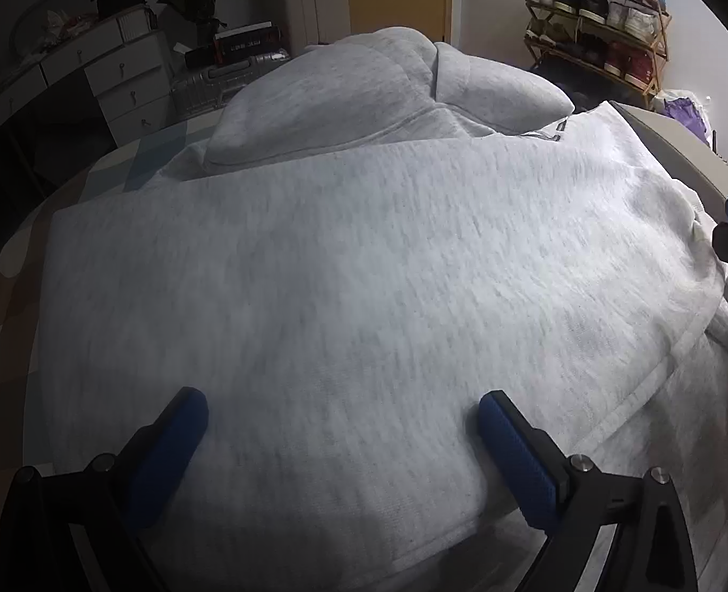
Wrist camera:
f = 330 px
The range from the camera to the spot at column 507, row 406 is 9.0 centimetres.
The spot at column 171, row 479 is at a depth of 7.0 centimetres.
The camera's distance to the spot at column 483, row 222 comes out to 14.8 centimetres.
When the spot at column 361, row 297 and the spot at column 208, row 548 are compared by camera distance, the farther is the spot at column 361, row 297.
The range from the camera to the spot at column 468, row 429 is 9.9 centimetres.
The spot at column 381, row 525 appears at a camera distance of 7.8 centimetres.
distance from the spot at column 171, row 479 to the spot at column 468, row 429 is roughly 9.3 centimetres
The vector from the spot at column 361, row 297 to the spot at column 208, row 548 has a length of 10.3 centimetres.
